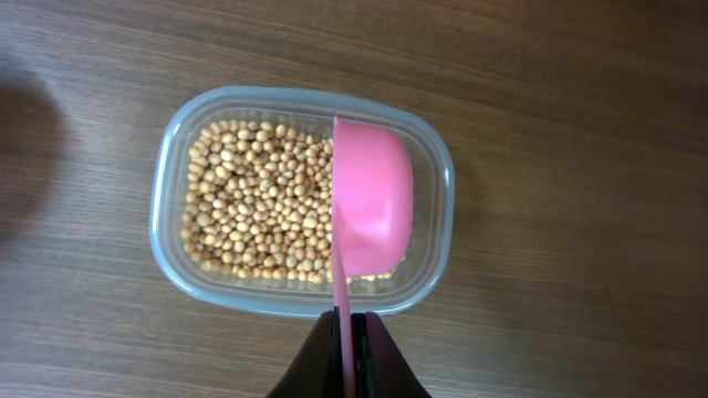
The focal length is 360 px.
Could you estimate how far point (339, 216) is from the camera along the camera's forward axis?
135 mm

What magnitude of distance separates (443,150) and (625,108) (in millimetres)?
221

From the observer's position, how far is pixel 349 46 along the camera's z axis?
274 millimetres

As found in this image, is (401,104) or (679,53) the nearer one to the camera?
(401,104)

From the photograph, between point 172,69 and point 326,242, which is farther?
point 172,69

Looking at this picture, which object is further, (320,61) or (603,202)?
(603,202)

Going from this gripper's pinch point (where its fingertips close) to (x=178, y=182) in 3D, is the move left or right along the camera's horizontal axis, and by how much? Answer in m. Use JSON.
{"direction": "left", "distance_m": 0.088}

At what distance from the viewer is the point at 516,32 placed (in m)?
0.296

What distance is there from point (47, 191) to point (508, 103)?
13.57 inches

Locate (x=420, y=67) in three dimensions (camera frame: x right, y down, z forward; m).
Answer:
(0.056, -0.103, 0.282)

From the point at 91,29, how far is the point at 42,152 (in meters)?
0.091

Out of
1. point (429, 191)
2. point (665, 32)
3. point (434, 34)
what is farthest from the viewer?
point (665, 32)

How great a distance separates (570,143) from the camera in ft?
0.981

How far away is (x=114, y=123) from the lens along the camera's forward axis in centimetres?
24.6

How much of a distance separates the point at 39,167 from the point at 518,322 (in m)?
0.365

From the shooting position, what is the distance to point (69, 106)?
24.2 centimetres

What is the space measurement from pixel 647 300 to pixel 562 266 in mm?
86

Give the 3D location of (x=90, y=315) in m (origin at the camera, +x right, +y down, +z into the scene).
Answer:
(-0.174, 0.078, 0.238)

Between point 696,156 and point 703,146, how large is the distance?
0.038 feet

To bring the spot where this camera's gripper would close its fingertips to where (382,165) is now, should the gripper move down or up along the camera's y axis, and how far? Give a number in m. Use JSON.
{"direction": "up", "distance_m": 0.048}

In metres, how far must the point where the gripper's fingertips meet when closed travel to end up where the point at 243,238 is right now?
0.122

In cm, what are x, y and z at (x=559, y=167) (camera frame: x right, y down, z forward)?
(17.4, -2.6, 29.6)

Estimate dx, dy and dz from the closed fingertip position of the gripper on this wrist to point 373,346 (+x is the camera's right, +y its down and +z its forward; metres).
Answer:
(0.005, -0.005, -0.023)

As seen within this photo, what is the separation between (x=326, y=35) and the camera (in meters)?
0.272

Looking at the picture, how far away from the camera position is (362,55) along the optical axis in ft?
0.902

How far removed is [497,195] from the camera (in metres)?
0.286

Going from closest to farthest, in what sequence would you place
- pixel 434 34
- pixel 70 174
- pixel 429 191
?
pixel 429 191
pixel 70 174
pixel 434 34
